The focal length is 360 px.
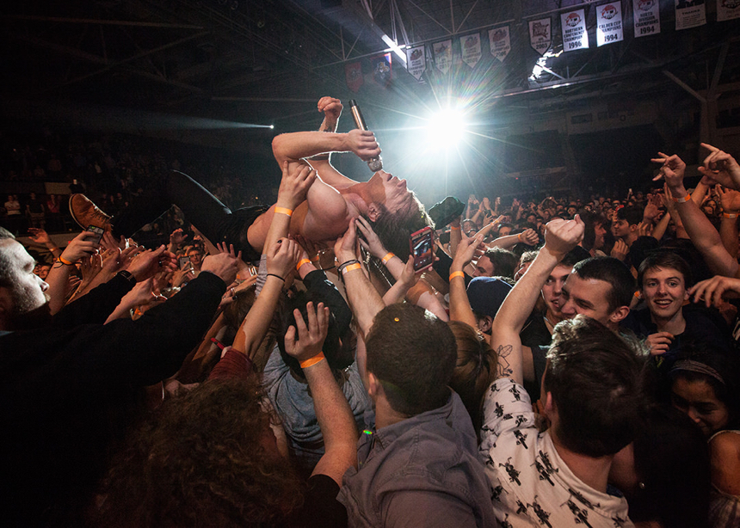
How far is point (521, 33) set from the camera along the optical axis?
28.7ft

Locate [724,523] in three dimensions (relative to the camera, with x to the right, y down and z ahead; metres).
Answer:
(1.01, 0.74, 1.02)

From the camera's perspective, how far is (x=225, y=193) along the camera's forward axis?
12.8 metres

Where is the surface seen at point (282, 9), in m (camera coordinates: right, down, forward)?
(-1.82, -5.29, 7.43)

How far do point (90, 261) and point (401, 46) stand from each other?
837 cm

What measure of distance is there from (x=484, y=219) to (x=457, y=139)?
31.9 feet

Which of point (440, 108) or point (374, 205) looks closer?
point (374, 205)

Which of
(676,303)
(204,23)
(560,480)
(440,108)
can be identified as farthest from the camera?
(440,108)

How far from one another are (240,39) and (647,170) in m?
15.9

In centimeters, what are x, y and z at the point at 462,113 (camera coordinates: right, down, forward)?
(321, -524, 1238)

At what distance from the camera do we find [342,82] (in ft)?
34.1

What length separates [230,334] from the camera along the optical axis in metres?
2.26

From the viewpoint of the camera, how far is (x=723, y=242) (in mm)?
2496

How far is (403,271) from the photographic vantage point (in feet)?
5.55

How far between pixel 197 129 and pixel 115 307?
12823 mm

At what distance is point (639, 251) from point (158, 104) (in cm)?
1224

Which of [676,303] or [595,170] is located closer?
[676,303]

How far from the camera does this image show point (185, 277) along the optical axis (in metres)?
3.28

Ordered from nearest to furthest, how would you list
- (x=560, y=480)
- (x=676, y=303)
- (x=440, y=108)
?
(x=560, y=480)
(x=676, y=303)
(x=440, y=108)

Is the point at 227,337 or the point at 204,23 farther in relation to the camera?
the point at 204,23

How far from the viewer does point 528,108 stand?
1519 cm

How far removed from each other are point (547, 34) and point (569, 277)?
27.0 ft

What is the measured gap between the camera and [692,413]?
4.17ft
